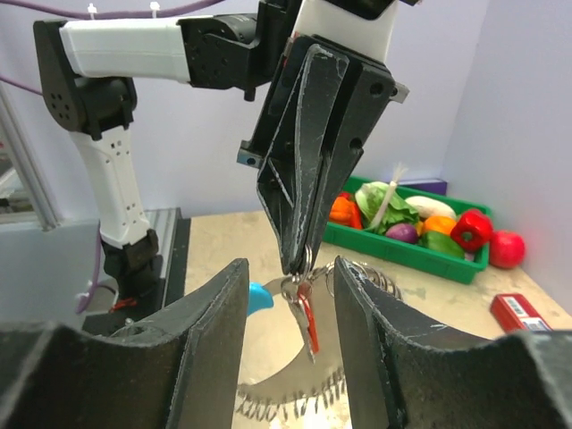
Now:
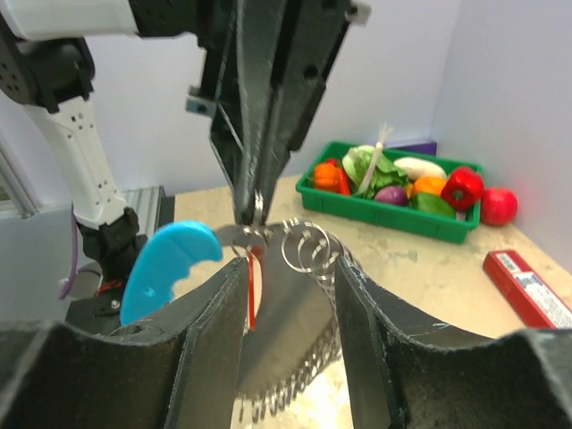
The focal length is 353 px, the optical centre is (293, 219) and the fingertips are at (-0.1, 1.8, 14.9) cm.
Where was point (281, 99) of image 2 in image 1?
[329, 166]
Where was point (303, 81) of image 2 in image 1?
[349, 151]
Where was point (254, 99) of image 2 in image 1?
[307, 165]
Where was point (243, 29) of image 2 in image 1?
[302, 106]
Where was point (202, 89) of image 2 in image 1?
[253, 144]
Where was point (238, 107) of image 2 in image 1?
[291, 169]
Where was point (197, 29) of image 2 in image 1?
[246, 87]
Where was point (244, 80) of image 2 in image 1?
[299, 148]
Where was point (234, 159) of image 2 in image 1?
[279, 209]
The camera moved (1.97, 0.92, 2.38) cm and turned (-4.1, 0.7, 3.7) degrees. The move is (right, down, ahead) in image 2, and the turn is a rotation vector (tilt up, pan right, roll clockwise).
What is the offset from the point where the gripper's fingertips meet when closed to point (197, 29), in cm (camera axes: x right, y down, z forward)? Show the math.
Match in image 1: (246, 87)
Lens distortion: small
Without the rotation = (246, 87) rotated by (4.1, -0.7, -3.7) degrees = (231, 61)
Parallax in x = 231 - 197 = 34 px
Pixels from centre = 231 - 293 = -62 px
Depth = (focal length * move right - pixels from centre * move ahead) / parallax = (353 * 1.97 - (-62) * 2.38) / 34 = (695.41 - (-147.56)) / 34 = 842.97 / 34 = 24.8 cm
Right of the camera ~ -6.8 cm
Down from the camera ~ -13.5 cm
From the fingertips = (right, down, depth) - fingertips = (-6.8, -13.5, 24.8) - (-0.1, 1.8, 14.9) = (-6.7, -15.3, 9.9) cm
Between the fingers? no
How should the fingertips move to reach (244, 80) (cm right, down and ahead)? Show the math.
Match in image 1: (299, 148)
Lens distortion: small
Without the rotation = (299, 148) rotated by (4.1, -0.7, -3.7) degrees = (289, 121)
Parallax in x = 289 - 244 = 45 px
Pixels from centre = 289 - 293 = -4 px
Depth = (focal length * move right - pixels from centre * move ahead) / parallax = (353 * 1.97 - (-4) * 2.38) / 45 = (695.41 - (-9.52)) / 45 = 704.93 / 45 = 15.7 cm
Right of the camera = (x - centre x) * depth / focal length = (244 - 293) * 15.7 / 353 = -2.2 cm
Down from the camera = (y - centre y) * depth / focal length = (80 - 219) * 15.7 / 353 = -6.2 cm
From the fingertips = (right, down, depth) - fingertips = (-2.2, -6.2, 15.7) - (-0.1, 1.8, 14.9) = (-2.1, -8.0, 0.8) cm
Between the fingers? no
